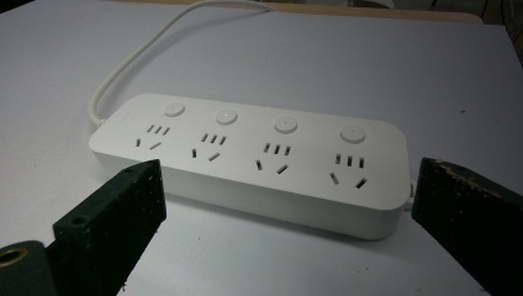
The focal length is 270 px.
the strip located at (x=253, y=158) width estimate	7.1 centimetres
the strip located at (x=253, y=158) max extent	19.7 centimetres
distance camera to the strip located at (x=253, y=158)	15.7 centimetres
